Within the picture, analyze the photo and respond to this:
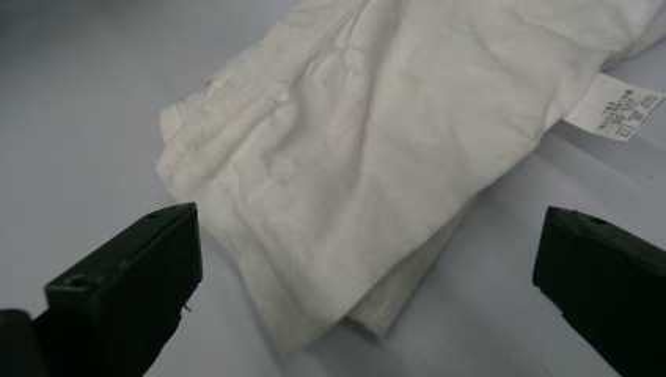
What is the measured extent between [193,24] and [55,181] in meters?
0.12

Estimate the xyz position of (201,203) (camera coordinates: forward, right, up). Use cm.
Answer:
(13.0, -5.0, -0.6)

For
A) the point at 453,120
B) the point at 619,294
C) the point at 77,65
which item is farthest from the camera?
the point at 77,65

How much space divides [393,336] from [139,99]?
0.599 feet

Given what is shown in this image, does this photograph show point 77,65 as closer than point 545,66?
No

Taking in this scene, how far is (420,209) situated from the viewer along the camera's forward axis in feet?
0.39

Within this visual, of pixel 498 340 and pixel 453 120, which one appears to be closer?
pixel 498 340

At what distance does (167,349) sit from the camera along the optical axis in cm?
12.8

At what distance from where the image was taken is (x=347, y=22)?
162 mm

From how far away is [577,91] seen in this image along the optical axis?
0.432ft

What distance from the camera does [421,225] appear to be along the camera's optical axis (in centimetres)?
11.5

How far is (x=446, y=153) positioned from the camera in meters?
0.13

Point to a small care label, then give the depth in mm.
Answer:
(616, 107), 124 mm

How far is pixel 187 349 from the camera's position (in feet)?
0.42

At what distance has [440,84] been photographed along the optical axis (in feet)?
0.49

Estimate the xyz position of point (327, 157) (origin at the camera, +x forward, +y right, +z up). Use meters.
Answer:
(0.135, -0.002, 0.012)

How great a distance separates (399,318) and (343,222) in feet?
0.13
